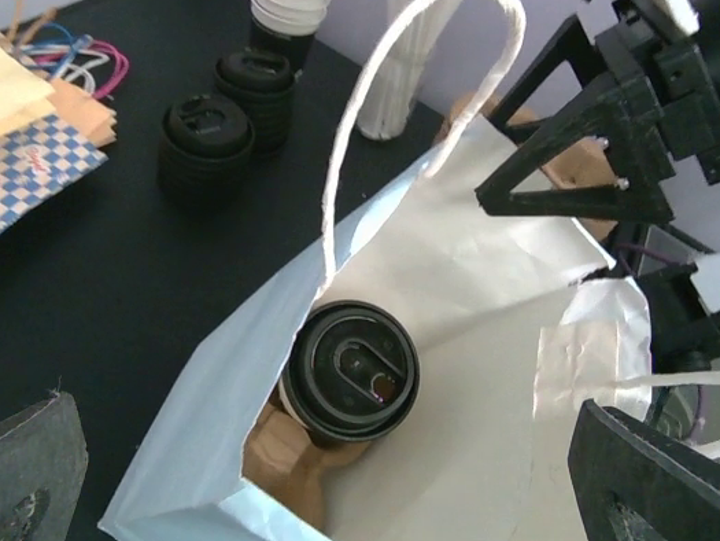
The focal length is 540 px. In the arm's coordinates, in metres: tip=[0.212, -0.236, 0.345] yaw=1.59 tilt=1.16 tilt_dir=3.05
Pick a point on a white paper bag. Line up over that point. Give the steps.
White paper bag: pixel (453, 493)
Spot straight below the gripper: (268, 522)
Gap right in the picture ≈ 0.118 m
Gap up in the picture ≈ 0.051 m
Picture right, in the arm's axes = (cos(yaw), sin(yaw)) = (cos(1.59), sin(1.59)) = (-0.019, 1.000)
Picture up, in the arm's axes = (-sin(yaw), cos(yaw)) = (-1.000, -0.019)
Move = gap right × picture right + gap up × picture up = 0.118 × (-0.019, 1.000) + 0.051 × (-1.000, -0.019) = (-0.053, 0.117) m
New position = tip + move = (0.212, -0.236) + (-0.053, 0.117) = (0.159, -0.119) m
Length of the move = √((-0.053)² + 0.117²) = 0.128 m
Already lined up (within 0.02 m)? 0.128 ≥ 0.02, so no
